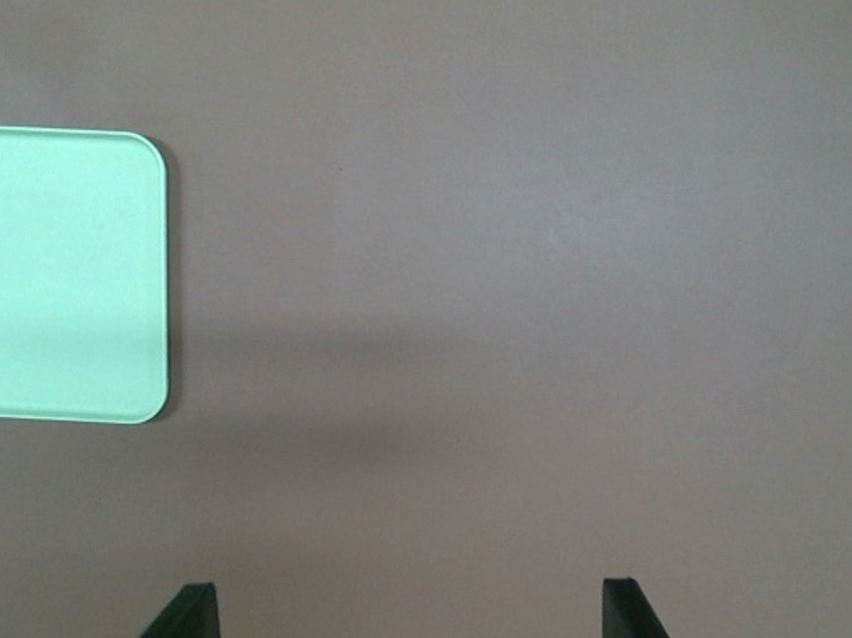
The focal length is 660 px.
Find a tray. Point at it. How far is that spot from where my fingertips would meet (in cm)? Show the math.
Where the fingertips would meet: at (411, 589), depth ≈ 16.4 cm
Tray: at (39, 308), depth ≈ 60.1 cm
Ahead = object depth - fingertip depth = 60.1 - 16.4 = 43.7 cm
Right of the fingertips ≈ -37.5 cm
Down from the fingertips ≈ -10.1 cm
Total distance = √(ahead² + right² + down²) = √(43.7² + (-37.5)² + (-10.1)²) = 58.5 cm
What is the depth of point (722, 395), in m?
0.607
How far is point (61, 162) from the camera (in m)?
0.584
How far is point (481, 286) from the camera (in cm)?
59.7
